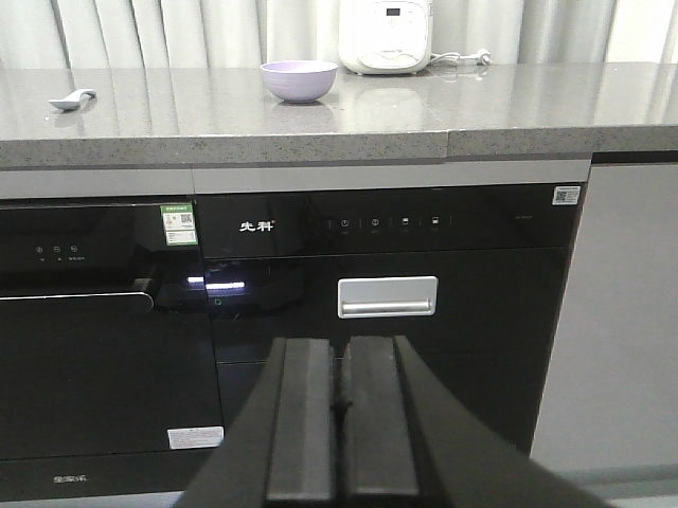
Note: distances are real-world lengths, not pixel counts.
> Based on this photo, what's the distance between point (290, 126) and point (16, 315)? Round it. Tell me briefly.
From point (290, 126) to point (16, 315) it is 51 centimetres.
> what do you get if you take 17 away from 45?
28
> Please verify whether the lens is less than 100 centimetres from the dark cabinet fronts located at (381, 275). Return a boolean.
true
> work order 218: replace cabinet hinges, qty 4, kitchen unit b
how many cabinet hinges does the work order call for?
it calls for 4 hinges.
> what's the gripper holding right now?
nothing, it looks empty
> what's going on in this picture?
a dark gripper points toward a kitchen counter with black glossy appliance fronts below it and a bowl, a small spoon-like item and a white appliance on top.
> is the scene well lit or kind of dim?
it's brightly and evenly lit.
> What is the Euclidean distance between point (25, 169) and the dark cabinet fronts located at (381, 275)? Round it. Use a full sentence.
The segment joining point (25, 169) and the dark cabinet fronts located at (381, 275) has a length of 54 centimetres.
